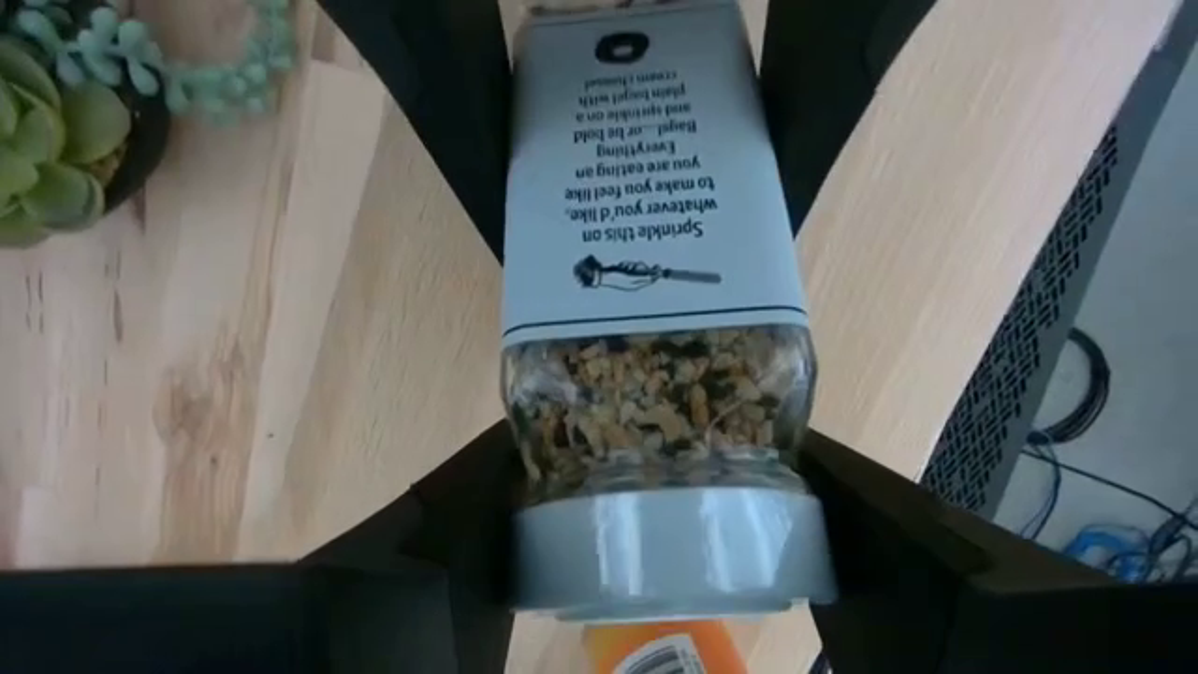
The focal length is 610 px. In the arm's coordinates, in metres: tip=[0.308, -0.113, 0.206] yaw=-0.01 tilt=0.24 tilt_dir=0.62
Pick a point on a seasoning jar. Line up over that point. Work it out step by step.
Seasoning jar: at (654, 281)
Where the gripper would land: (660, 442)
Gap right in the picture ~ -0.008 m
Gap up in the picture ~ 0.032 m
Picture right, in the arm's axes = (cos(yaw), sin(yaw)) = (cos(-0.01), sin(-0.01)) = (1.000, -0.010)
Picture up, in the arm's axes = (-sin(yaw), cos(yaw)) = (0.010, 1.000)
Move = gap right * picture right + gap up * picture up = -0.008 * (1.000, -0.010) + 0.032 * (0.010, 1.000) = (-0.008, 0.032) m
New position = tip + move = (0.308, -0.113) + (-0.008, 0.032) = (0.300, -0.081) m
Length of the move = sqrt((-0.008)**2 + 0.032**2) = 0.033 m
Lined up to begin with (within 0.02 m)? 0.033 >= 0.02, so no
